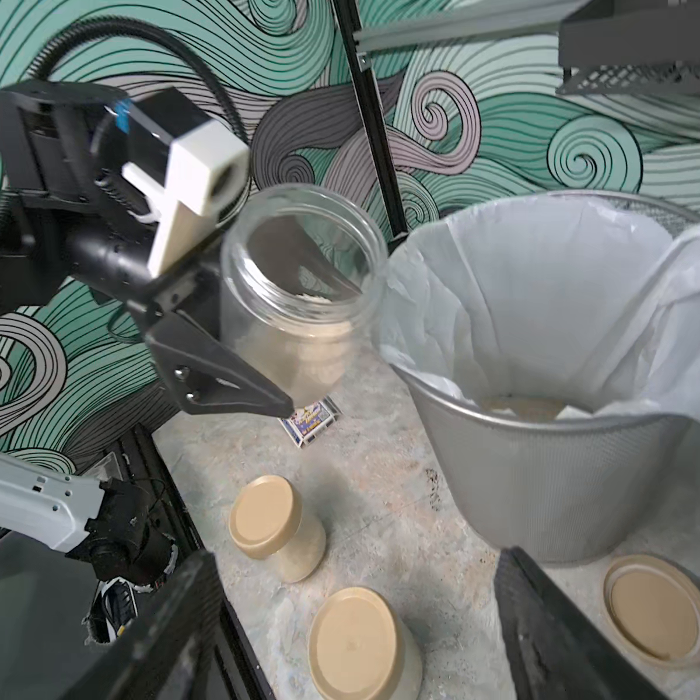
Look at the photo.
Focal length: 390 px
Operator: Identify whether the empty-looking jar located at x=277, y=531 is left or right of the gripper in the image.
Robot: left
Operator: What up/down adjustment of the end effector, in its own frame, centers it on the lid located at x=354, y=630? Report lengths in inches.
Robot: down 10.4 in
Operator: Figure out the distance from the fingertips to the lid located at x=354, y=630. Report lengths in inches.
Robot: 11.7 in
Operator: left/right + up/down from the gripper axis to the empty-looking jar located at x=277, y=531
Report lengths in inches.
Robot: left 3.2 in, down 10.5 in
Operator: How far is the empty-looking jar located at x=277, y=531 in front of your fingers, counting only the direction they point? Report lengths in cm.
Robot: 23.2 cm
